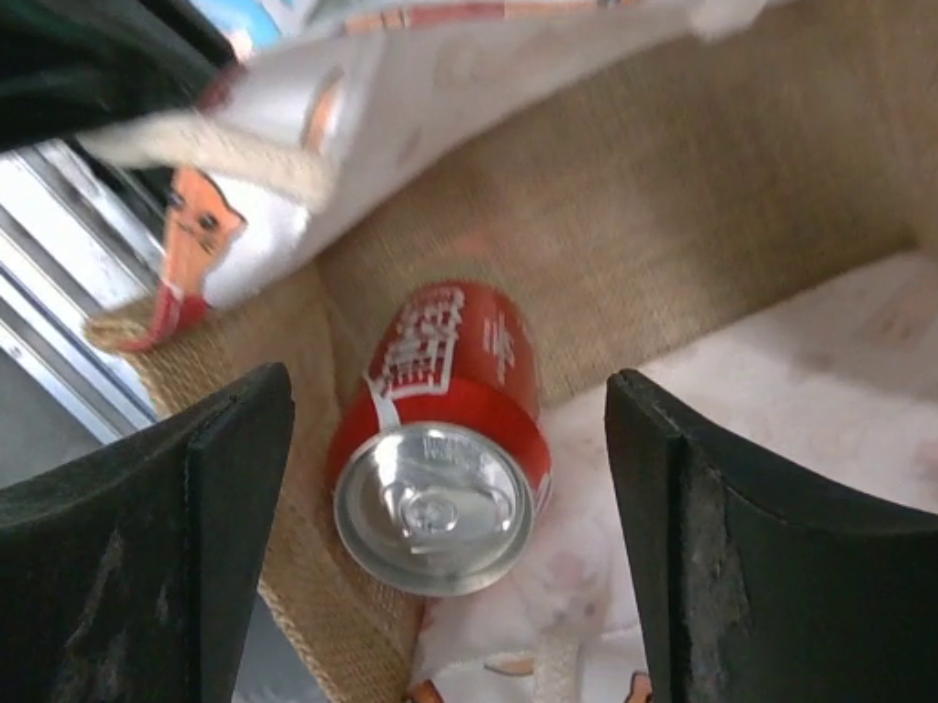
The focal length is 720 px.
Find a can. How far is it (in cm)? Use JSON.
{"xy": [439, 459], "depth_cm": 18.8}
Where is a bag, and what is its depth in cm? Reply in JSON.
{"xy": [678, 188], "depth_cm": 27.4}
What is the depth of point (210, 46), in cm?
16.2
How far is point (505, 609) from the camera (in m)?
0.199
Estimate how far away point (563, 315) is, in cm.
29.3
